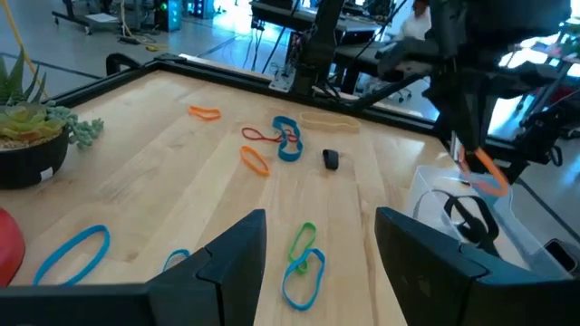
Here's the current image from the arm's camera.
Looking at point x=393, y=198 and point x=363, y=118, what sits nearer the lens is point x=393, y=198.
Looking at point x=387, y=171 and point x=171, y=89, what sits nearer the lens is point x=387, y=171.
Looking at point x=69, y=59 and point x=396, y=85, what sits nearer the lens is point x=396, y=85.
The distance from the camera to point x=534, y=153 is 72.8 centimetres.
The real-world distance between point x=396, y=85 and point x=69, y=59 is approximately 326.3 centimetres.
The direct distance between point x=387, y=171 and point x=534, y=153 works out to 48.5 centimetres.
